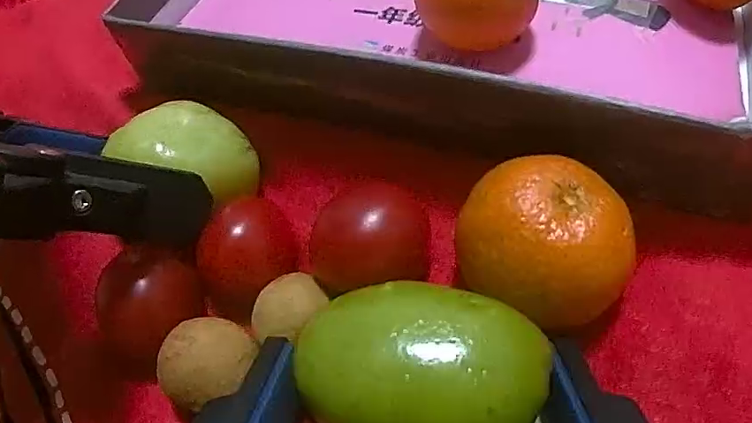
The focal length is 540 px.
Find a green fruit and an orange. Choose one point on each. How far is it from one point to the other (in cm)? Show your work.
Green fruit: pixel (429, 381), depth ≈ 9.4 cm
Orange: pixel (543, 225), depth ≈ 11.2 cm
Gap in the image plane ≈ 3.7 cm
Depth gap = 11.2 − 9.4 = 1.8 cm
Straight-line distance = √(gap in the image plane² + depth gap²) = √(3.7² + 1.8²) = 4.1 cm
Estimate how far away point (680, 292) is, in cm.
12.2
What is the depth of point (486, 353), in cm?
9.7
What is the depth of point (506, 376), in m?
0.10
